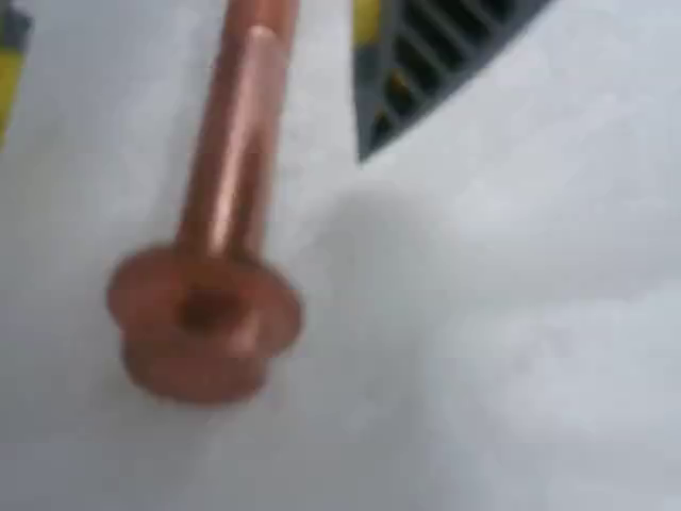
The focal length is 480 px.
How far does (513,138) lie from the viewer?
0.12 m

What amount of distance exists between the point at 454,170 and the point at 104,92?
0.295 ft

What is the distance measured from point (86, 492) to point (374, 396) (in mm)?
113

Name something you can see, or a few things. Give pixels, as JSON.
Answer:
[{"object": "copper bolt", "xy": [201, 319]}]

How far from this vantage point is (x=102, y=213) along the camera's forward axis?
13.2cm

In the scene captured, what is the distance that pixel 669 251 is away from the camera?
0.14 metres

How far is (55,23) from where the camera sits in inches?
4.39

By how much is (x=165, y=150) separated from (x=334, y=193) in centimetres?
4.5

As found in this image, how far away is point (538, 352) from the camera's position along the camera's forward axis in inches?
5.94

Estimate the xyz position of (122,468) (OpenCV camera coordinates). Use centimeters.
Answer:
(-7.3, 7.8, 17.3)

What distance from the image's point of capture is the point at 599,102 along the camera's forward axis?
119 mm

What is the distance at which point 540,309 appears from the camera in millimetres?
144

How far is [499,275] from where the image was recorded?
0.14 m

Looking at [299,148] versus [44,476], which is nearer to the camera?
[299,148]

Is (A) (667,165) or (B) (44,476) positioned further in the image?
(B) (44,476)

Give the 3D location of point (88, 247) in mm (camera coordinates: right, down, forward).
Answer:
(-67, -1, 137)

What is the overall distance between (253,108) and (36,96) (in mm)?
57
